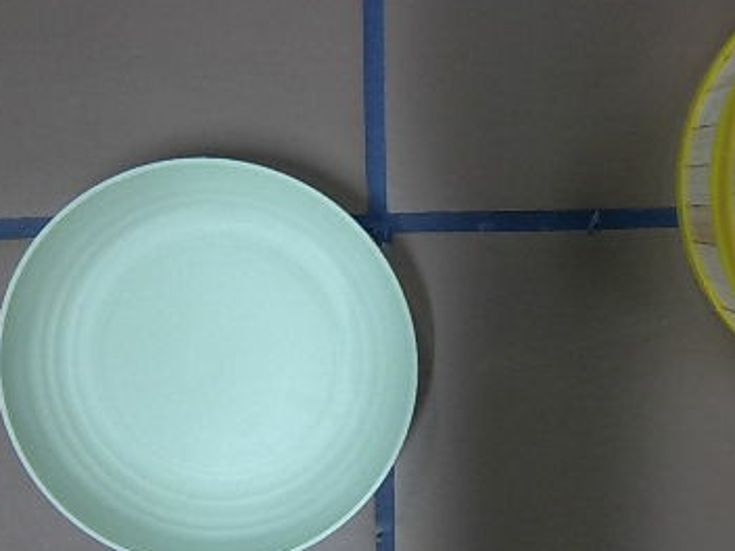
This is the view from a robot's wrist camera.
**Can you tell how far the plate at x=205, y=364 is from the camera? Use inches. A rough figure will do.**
Close to 19 inches.

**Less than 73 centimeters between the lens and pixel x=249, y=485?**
yes

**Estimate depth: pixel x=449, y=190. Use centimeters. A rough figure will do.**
Around 48 centimeters.

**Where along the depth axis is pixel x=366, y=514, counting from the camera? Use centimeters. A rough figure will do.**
50 centimeters from the camera.

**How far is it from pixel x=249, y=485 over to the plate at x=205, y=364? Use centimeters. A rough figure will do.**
My estimate is 7 centimeters.

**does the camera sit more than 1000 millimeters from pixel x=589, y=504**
no

